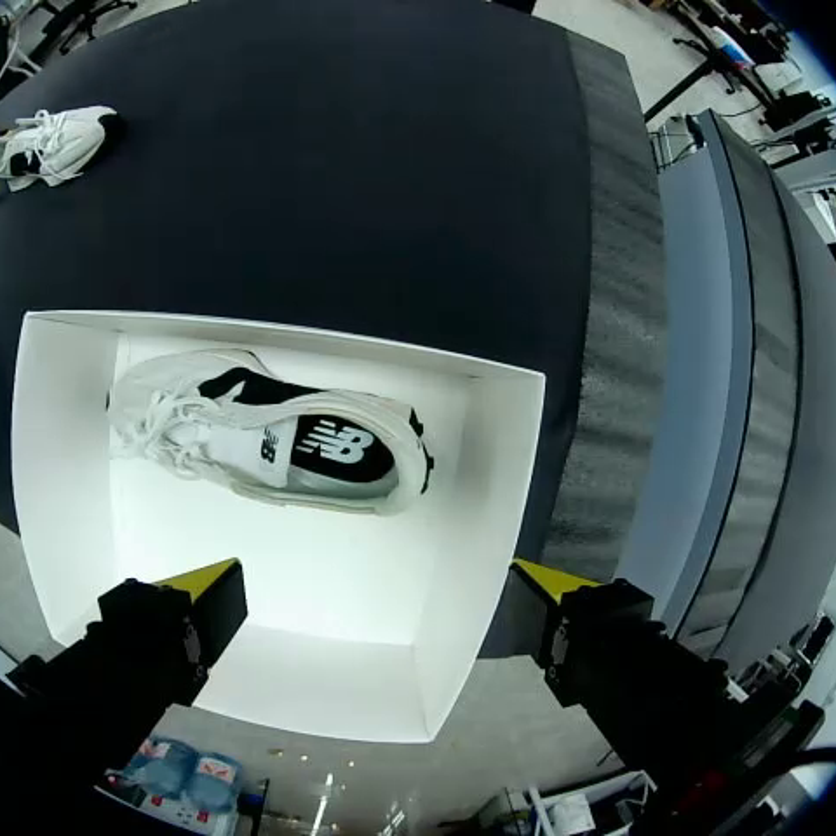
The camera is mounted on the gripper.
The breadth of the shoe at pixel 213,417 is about 9 cm.
